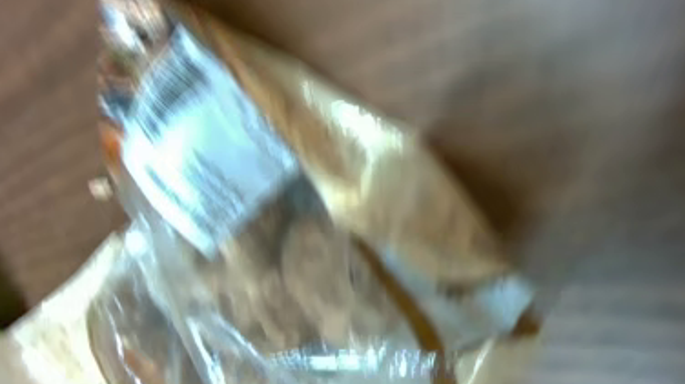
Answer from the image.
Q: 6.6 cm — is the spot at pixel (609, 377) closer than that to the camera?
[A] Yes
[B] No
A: B
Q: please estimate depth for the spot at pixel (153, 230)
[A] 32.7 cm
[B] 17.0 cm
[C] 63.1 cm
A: B
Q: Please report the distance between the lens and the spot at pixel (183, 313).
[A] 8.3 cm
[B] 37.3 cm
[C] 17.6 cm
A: C
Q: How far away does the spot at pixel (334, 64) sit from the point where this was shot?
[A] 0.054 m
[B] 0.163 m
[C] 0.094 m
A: B
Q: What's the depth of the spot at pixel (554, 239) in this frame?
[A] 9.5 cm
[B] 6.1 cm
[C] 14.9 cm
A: C
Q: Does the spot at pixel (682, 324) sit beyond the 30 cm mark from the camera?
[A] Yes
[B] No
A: B
